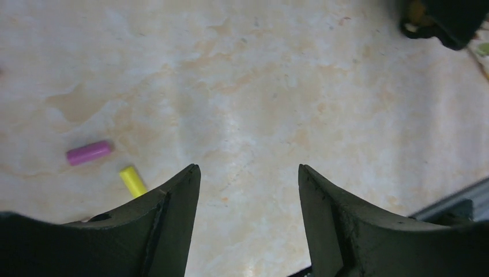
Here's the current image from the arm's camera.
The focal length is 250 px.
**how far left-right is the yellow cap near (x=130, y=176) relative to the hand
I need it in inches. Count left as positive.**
4.1

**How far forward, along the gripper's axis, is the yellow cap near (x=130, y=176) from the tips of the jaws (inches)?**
1.3

